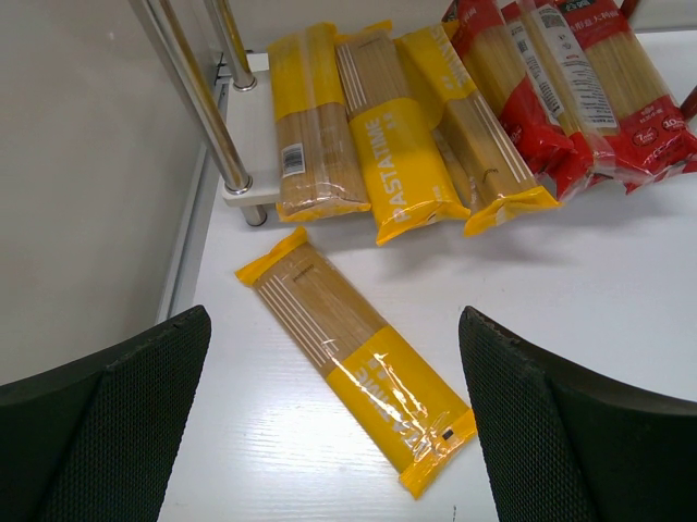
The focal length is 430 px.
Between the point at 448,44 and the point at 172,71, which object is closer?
the point at 172,71

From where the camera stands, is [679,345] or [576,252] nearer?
[679,345]

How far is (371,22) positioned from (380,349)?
0.465 meters

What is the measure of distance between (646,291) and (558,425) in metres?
0.444

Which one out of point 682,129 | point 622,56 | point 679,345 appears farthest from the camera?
point 622,56

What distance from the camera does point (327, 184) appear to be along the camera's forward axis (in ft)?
1.334

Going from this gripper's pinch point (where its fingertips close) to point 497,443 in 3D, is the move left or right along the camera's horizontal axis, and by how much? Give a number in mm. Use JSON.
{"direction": "right", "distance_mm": 43}

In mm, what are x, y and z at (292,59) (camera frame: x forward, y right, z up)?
(493, -65, 239)

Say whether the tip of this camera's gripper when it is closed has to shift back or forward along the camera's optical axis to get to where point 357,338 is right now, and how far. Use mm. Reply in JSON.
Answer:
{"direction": "forward", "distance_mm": 259}

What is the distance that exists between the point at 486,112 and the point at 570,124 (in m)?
0.077

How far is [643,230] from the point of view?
464mm

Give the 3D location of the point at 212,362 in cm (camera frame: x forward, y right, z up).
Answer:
(43.4, -13.8, -9.9)

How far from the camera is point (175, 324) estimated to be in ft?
0.404

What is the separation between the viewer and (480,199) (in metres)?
0.387

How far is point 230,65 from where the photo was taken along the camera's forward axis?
1.626ft

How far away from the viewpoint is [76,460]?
7.8 cm

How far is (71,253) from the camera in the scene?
38.5 centimetres

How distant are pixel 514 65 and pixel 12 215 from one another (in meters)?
0.468

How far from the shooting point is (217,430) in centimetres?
40.3

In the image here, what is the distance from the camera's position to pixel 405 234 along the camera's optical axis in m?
0.486

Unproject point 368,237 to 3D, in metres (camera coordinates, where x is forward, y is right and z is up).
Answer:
(0.487, 0.023, 0.031)

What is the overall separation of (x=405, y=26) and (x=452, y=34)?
128 millimetres

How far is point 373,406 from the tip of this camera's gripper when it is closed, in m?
0.256

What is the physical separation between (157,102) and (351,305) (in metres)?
0.353

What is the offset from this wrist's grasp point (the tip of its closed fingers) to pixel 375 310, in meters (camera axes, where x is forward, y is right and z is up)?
(0.282, 0.033, -0.029)

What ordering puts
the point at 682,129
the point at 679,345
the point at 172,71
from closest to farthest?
1. the point at 172,71
2. the point at 682,129
3. the point at 679,345

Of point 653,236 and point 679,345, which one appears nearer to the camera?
point 679,345
